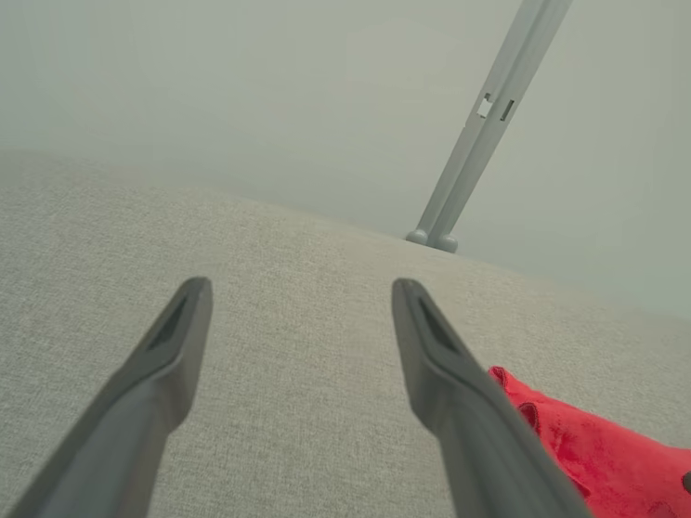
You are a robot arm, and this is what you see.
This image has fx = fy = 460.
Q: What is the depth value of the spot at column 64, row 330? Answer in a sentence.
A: The camera is 0.251 m from the spot at column 64, row 330.
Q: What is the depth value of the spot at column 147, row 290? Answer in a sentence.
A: The camera is 0.301 m from the spot at column 147, row 290.
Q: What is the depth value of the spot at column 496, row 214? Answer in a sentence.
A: The camera is 0.850 m from the spot at column 496, row 214.
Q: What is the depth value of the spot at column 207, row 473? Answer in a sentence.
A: The camera is 0.217 m from the spot at column 207, row 473.
